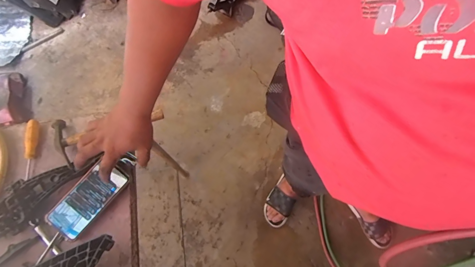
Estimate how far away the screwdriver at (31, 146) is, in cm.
63.3
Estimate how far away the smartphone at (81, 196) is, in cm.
58.4
